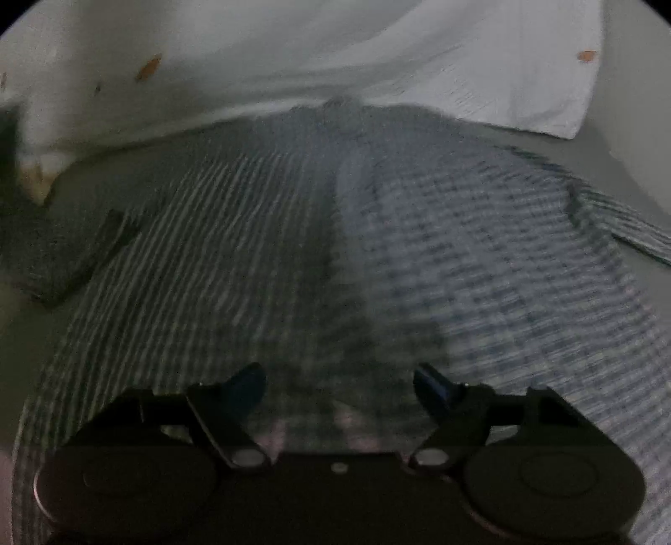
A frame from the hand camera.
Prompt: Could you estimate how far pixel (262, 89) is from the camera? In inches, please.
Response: roughly 16.7in

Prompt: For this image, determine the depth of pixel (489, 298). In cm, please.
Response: roughly 19.6cm

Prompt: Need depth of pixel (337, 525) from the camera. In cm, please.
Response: roughly 3.9cm

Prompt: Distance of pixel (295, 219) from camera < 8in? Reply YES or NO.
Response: NO

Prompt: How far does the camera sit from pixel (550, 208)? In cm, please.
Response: roughly 27.1cm

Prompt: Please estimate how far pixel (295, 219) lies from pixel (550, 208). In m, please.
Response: roughly 0.263m

